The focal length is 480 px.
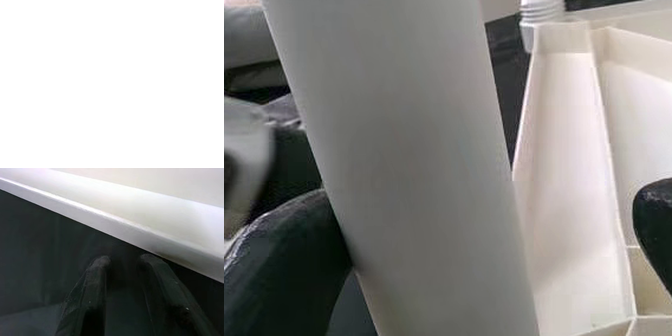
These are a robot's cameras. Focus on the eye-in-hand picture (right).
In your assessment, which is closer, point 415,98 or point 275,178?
point 415,98

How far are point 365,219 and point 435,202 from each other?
13 mm

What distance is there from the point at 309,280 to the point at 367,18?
4.1 cm

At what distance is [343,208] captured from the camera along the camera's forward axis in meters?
0.083

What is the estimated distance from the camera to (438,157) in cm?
7.6

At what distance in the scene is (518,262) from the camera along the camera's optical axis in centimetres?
9.2

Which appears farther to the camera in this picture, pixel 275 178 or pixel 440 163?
pixel 275 178

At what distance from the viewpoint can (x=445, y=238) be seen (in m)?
0.081

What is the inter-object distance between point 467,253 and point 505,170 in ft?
0.054

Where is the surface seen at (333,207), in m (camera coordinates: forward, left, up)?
(0.087, 0.021, -0.007)

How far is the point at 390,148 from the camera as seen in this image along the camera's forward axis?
74 mm

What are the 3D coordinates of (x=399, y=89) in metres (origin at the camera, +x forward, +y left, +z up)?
(0.070, 0.007, 0.012)

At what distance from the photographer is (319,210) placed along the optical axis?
3.34 inches

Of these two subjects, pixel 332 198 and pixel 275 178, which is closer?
pixel 332 198

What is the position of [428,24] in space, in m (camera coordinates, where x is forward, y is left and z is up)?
(0.068, 0.003, 0.021)

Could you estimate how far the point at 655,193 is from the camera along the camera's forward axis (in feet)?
0.300

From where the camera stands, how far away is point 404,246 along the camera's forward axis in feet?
0.268

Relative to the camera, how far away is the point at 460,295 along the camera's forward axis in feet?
0.282

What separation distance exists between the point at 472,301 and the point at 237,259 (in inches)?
1.59

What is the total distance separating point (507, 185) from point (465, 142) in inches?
0.59
